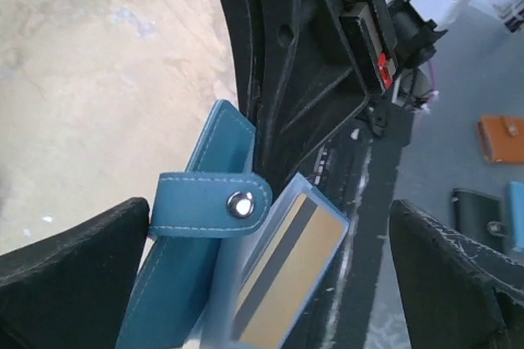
fingertips to the card holder at (x=172, y=299) under 1 inch? Answer yes or no.
No.
In this picture, the strap at (x=201, y=205) is left of the gripper or right?
I'd say left.
hmm, the small round metal snap at (x=236, y=202)... left of my hand or right?
Left, no doubt.
So how far away from us is the small round metal snap at (x=236, y=202) in this picture?
The camera is 5.6 inches from the small round metal snap at (x=236, y=202).
